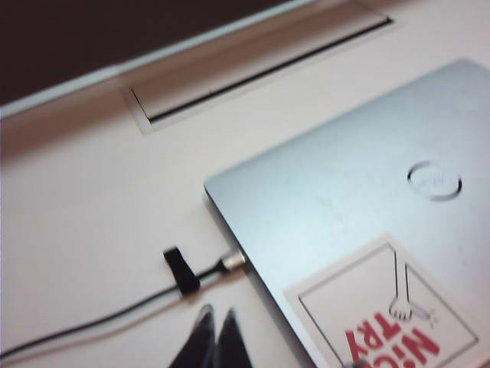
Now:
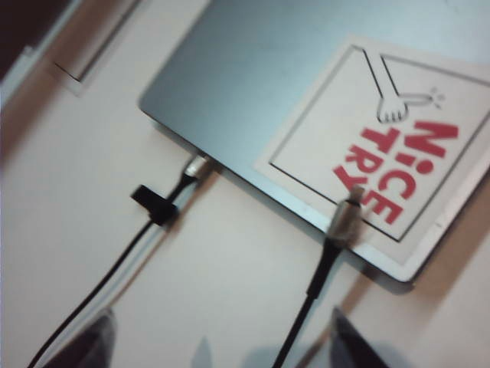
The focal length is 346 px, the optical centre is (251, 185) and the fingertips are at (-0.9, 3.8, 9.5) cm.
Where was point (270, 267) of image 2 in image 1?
out of view
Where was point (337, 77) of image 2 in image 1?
[370, 260]
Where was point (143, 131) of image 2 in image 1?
[192, 200]
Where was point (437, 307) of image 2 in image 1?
out of view
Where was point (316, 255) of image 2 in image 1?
out of view
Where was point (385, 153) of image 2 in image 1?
[386, 340]
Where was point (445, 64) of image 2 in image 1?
[445, 297]
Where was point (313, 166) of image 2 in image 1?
[331, 320]
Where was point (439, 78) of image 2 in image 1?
[439, 306]
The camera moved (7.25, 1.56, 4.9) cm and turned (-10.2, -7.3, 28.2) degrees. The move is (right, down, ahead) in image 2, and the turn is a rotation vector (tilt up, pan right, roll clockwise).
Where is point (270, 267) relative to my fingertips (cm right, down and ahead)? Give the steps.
In image 1: out of view, so can't triangulate
Estimated depth ≈ 18.5 cm
Right of the camera = (x - centre x) * depth / focal length = (270 - 251) * 18.5 / 346 = 1.0 cm
Down from the camera = (y - centre y) * depth / focal length = (267 - 185) * 18.5 / 346 = 4.4 cm
Offset = (right, down, depth) - fingertips = (1.0, 4.4, 18.5) - (-0.9, 3.8, 9.5) = (1.9, 0.6, 9.0) cm
Between the fingers? no
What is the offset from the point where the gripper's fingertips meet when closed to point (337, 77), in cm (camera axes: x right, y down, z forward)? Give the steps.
In image 1: (370, 260)
Lens distortion: small
With the camera's turn undone = (370, 260) rotated by (10.2, 7.3, -28.2) degrees = (427, 123)
Shift in x = 427 - 337 = 90 px
Pixels from centre = 427 - 251 = 176 px
Depth = (focal length * move right - pixels from centre * move ahead) / shift = (346 * 7.25 - 176 * 4.9) / 90 = (2508.5 - 862.4) / 90 = 1646.1 / 90 = 18.3 cm
Right of the camera = (x - centre x) * depth / focal length = (337 - 251) * 18.3 / 346 = 4.5 cm
Down from the camera = (y - centre y) * depth / focal length = (77 - 185) * 18.3 / 346 = -5.7 cm
Offset = (right, down, depth) - fingertips = (4.5, -5.7, 18.3) - (-0.9, 3.8, 9.5) = (5.4, -9.5, 8.8) cm
Between the fingers? no
